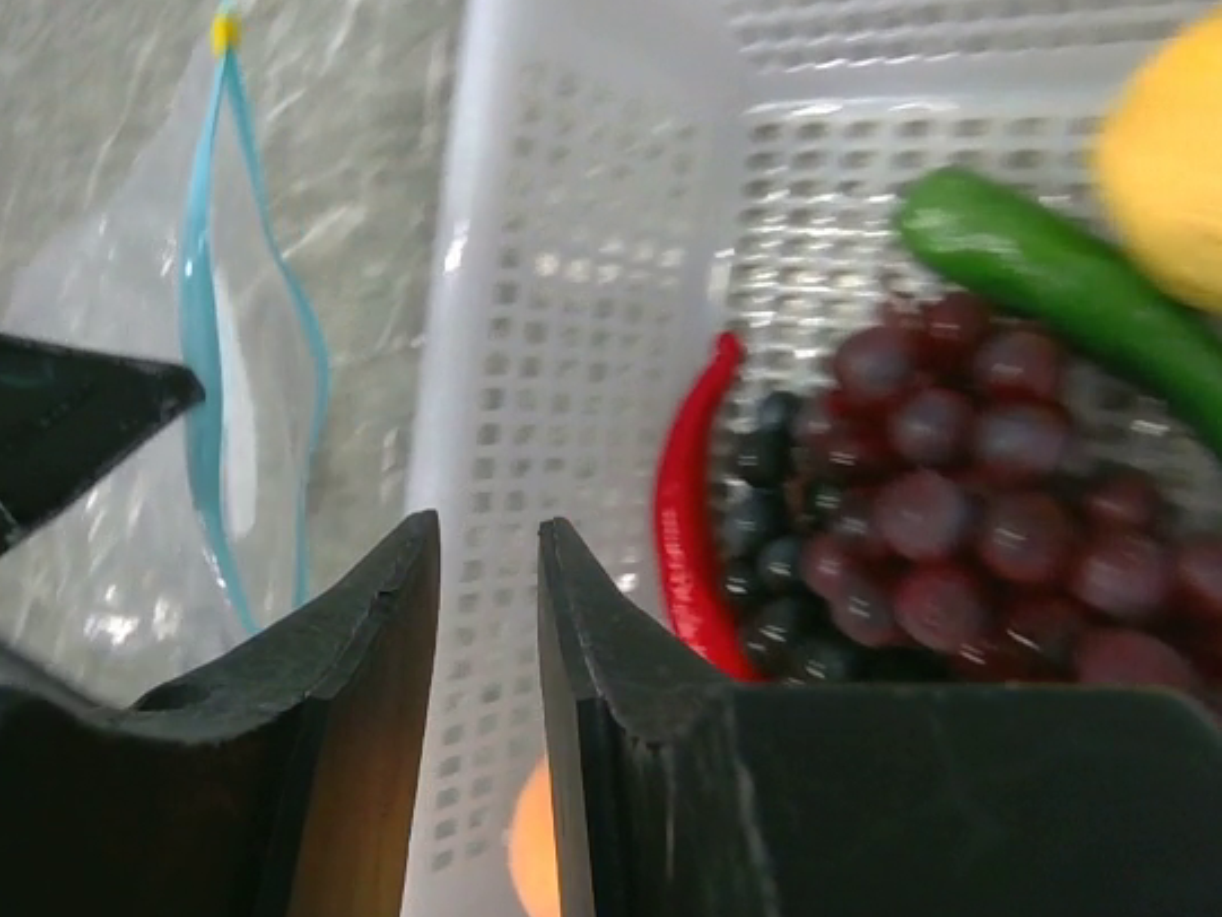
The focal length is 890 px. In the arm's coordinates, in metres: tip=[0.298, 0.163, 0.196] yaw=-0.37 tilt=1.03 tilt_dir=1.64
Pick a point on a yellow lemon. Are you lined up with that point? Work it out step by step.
Yellow lemon: pixel (1159, 156)
Going straight down, the gripper lands at: (782, 491)
Error right in the picture ≈ 0.093 m
Error up in the picture ≈ 0.076 m
Picture right, in the arm's axes = (cos(yaw), sin(yaw)) = (cos(-0.37), sin(-0.37)) = (0.932, -0.362)
Picture up, in the arm's axes = (-sin(yaw), cos(yaw)) = (0.362, 0.932)
Move = error right · picture right + error up · picture up = 0.093 · (0.932, -0.362) + 0.076 · (0.362, 0.932) = (0.114, 0.037) m
Target = tip + move = (0.298, 0.163) + (0.114, 0.037) = (0.412, 0.200) m
Length of the move = √(0.114² + 0.037²) = 0.120 m
Lined up (within 0.02 m)? 0.120 ≥ 0.02, so no
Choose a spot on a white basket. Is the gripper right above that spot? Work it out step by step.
White basket: pixel (708, 80)
Going straight down, the gripper lands at: (782, 491)
Error right in the picture ≈ -0.027 m
Error up in the picture ≈ 0.132 m
Picture right, in the arm's axes = (cos(yaw), sin(yaw)) = (cos(-0.37), sin(-0.37)) = (0.932, -0.362)
Picture up, in the arm's axes = (-sin(yaw), cos(yaw)) = (0.362, 0.932)
Move = error right · picture right + error up · picture up = -0.027 · (0.932, -0.362) + 0.132 · (0.362, 0.932) = (0.023, 0.133) m
Target = tip + move = (0.298, 0.163) + (0.023, 0.133) = (0.321, 0.296) m
Length of the move = √(0.023² + 0.133²) = 0.135 m
Lined up (within 0.02 m)? 0.135 ≥ 0.02, so no
